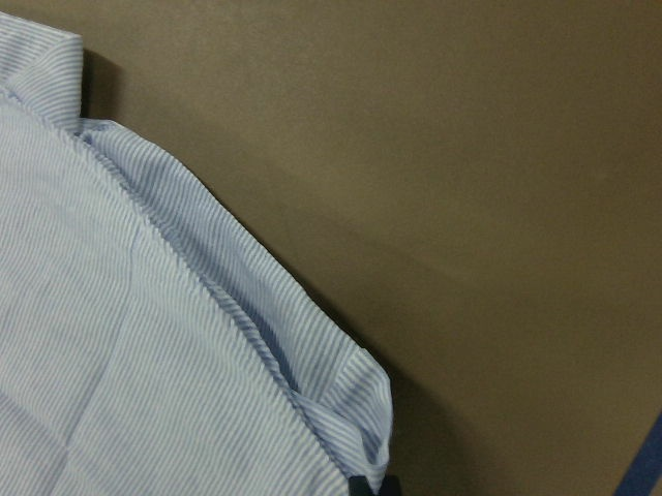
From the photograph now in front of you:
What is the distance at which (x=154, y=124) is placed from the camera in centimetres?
23.1

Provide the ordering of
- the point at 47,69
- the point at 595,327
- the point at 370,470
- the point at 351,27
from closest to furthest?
the point at 370,470
the point at 595,327
the point at 351,27
the point at 47,69

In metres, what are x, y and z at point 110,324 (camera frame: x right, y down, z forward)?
(-0.101, 0.036, 0.217)

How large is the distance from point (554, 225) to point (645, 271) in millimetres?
35

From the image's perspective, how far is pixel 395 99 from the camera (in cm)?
19.9

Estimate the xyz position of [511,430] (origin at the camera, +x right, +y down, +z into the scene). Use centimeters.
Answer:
(6.9, 7.0, 18.3)

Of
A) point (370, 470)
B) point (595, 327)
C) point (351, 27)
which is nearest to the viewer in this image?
point (370, 470)

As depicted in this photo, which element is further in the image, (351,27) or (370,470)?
(351,27)

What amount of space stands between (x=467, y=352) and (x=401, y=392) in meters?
0.031

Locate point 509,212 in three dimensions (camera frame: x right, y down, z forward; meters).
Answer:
(0.069, -0.013, 0.186)

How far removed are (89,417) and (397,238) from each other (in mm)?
160

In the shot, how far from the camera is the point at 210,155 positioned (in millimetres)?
222

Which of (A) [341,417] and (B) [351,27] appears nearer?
(A) [341,417]

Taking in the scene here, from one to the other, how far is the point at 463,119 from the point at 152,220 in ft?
0.449

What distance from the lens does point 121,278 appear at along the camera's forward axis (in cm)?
21.5

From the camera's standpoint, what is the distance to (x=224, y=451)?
0.621ft

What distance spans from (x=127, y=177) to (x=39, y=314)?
7.9 cm

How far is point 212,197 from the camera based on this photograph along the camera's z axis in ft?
0.717

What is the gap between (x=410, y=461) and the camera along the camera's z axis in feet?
0.632

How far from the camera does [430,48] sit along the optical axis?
0.645 feet

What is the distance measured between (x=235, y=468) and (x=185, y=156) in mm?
139

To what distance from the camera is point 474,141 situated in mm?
190
